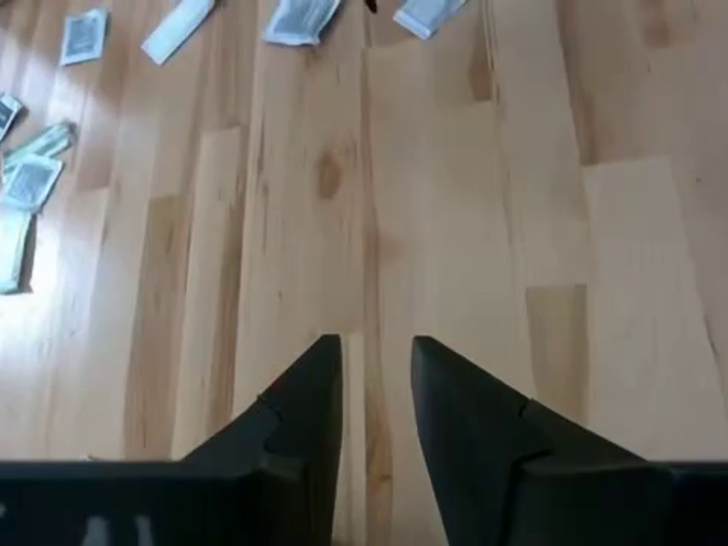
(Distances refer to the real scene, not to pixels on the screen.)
Question: What distance separates the spot at x=457, y=423 from the spot at x=416, y=507? Answer in a sentence.
Answer: I get 21.6 cm.

Question: Which one is closer up, the spot at x=70, y=495 or the spot at x=452, y=179? Answer in a sentence.
Answer: I'd say the spot at x=70, y=495.

Question: In three-dimensional space, how far apart are the spot at x=646, y=452 and the spot at x=452, y=179? Tell me briefly.
Answer: Roughly 18.2 cm in a straight line.

Question: How far off is the spot at x=646, y=452 from whoever took this picture? Tell me briefly.
Answer: Maybe 24.4 cm.

